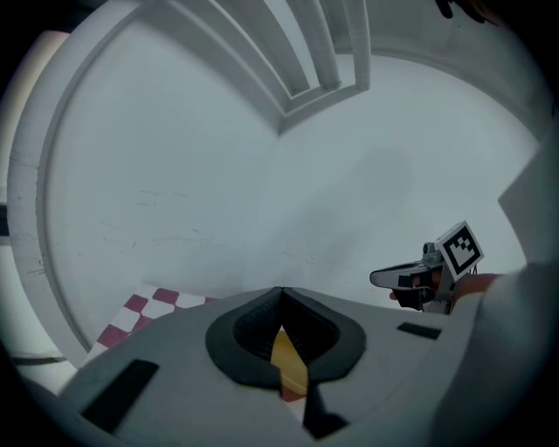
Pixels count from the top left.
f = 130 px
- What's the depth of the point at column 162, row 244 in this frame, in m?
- The depth is 0.381 metres.
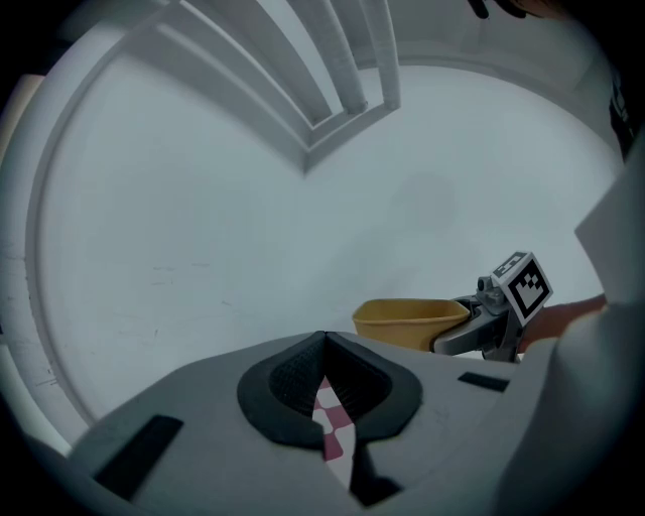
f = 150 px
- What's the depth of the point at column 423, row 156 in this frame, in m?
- The depth is 0.550 metres.
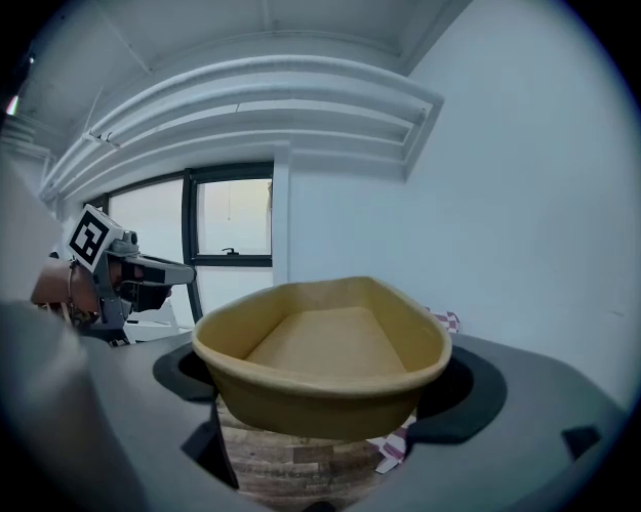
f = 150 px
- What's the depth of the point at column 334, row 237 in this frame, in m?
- The depth is 1.123 metres.
